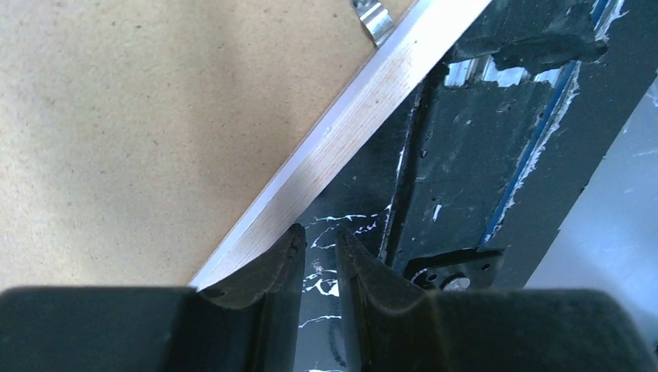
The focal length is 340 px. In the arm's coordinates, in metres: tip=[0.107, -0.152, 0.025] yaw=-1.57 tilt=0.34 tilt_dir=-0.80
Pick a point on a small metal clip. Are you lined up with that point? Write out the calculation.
Small metal clip: pixel (380, 26)
Spot straight below the gripper: (311, 211)
Offset right in the picture ≈ 0.028 m
Offset up in the picture ≈ 0.079 m
Picture right, in the arm's axes = (cos(yaw), sin(yaw)) = (cos(-1.57), sin(-1.57)) = (0.001, -1.000)
Picture up, in the arm's axes = (-sin(yaw), cos(yaw)) = (1.000, 0.001)
Move = offset right × picture right + offset up × picture up = 0.028 × (0.001, -1.000) + 0.079 × (1.000, 0.001) = (0.079, -0.028) m
New position = tip + move = (0.107, -0.152) + (0.079, -0.028) = (0.186, -0.180) m
Distance to move = √(0.079² + (-0.028)²) = 0.084 m
Lined up (within 0.02 m)? 0.084 ≥ 0.02, so no
